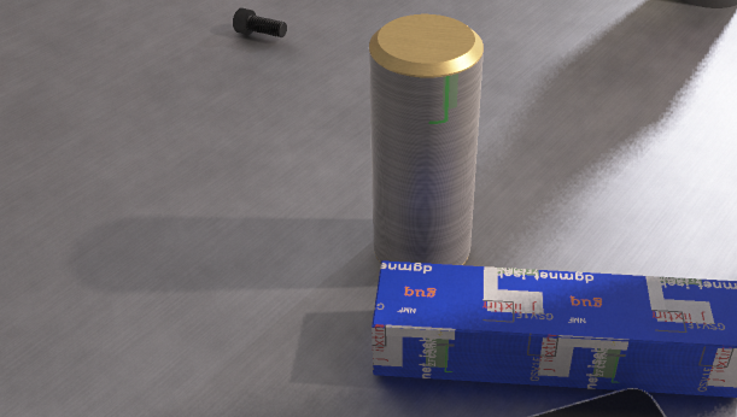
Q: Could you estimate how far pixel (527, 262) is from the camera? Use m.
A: 0.504 m
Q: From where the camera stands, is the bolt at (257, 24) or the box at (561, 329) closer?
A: The box
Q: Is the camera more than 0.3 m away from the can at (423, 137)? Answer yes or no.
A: Yes
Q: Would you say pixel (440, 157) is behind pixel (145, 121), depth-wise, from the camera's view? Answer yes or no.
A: No
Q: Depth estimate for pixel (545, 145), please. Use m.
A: 0.585 m
